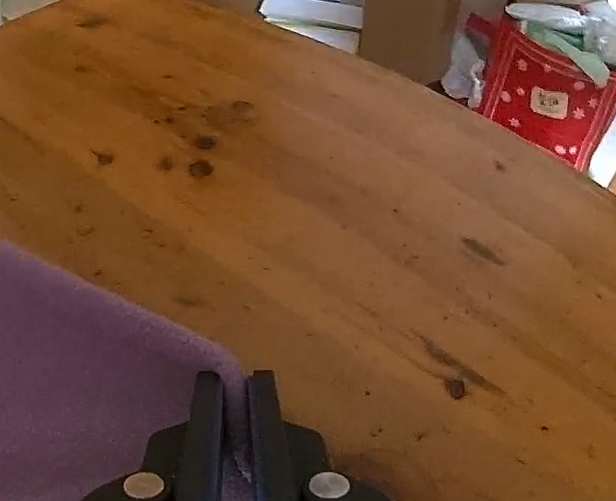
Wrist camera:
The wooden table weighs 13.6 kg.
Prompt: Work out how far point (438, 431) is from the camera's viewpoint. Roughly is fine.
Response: 16 centimetres

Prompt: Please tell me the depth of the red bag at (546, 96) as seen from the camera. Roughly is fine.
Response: 86 centimetres

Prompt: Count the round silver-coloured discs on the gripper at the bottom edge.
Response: two discs

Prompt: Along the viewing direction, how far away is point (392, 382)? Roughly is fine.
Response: 17 centimetres

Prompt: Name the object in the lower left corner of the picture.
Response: a purple cloth

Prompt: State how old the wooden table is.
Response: The photo can't show how old the wooden table is.

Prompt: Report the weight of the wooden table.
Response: The wooden table weighs 13.6 kg.

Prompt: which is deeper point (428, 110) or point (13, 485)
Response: point (428, 110)

